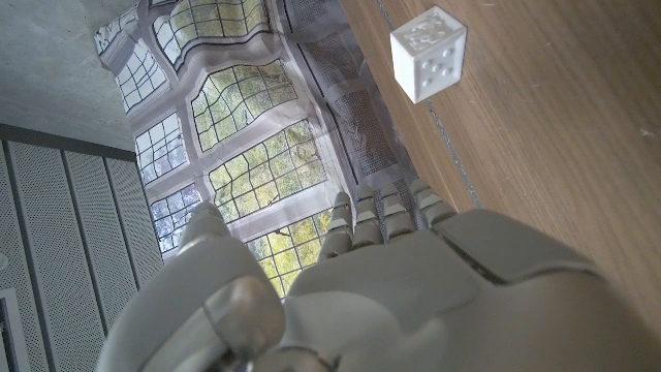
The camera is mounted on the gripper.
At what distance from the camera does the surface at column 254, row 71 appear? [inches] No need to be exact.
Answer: 26
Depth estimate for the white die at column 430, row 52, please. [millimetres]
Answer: 222
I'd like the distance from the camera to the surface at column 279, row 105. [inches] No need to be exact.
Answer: 24
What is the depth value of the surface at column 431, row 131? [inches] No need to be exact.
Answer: 16
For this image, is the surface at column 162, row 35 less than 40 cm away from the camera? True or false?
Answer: false
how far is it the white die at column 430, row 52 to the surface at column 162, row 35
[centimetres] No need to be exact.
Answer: 85
